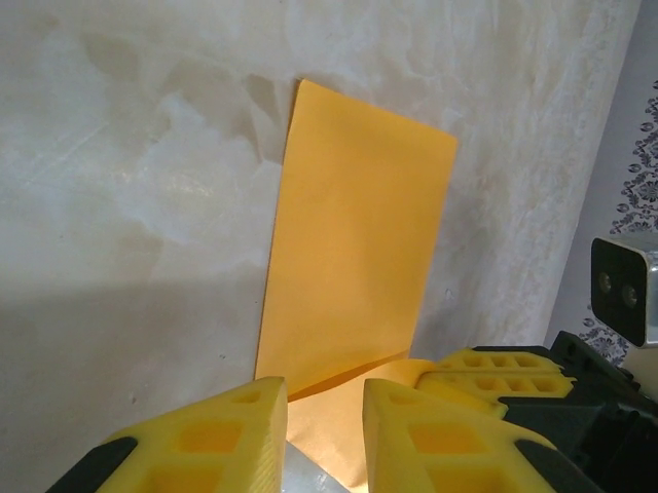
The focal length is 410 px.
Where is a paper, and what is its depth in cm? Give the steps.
Pixel: (366, 175)
Edges: (304, 450), (379, 108)
Span in pixels = √((379 - 304)² + (450 - 108)²) = 350 px
Actual span ≈ 13.1 cm
Distance from the camera = focal length · actual span / span in pixels = 410 · 13.1 / 350 = 15.3 cm
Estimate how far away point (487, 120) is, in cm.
22.1
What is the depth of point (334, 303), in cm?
14.9
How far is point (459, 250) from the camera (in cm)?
23.3
